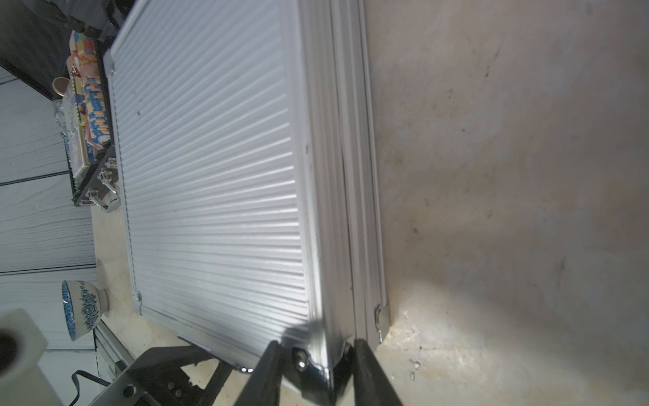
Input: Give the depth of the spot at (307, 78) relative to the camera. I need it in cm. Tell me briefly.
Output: The distance between the lens and the spot at (307, 78) is 7.9 centimetres.
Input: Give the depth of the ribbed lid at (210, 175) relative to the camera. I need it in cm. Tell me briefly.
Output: The distance between the lens and the ribbed lid at (210, 175) is 11.6 centimetres.
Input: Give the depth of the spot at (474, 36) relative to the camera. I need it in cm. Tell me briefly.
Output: The distance between the lens and the spot at (474, 36) is 9.6 centimetres.
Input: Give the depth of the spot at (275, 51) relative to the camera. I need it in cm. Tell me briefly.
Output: The distance between the lens and the spot at (275, 51) is 8.4 centimetres.
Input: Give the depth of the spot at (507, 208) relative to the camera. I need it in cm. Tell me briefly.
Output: The distance between the lens and the spot at (507, 208) is 9.4 centimetres.
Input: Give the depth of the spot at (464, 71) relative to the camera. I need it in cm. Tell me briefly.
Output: The distance between the lens and the spot at (464, 71) is 9.9 centimetres.
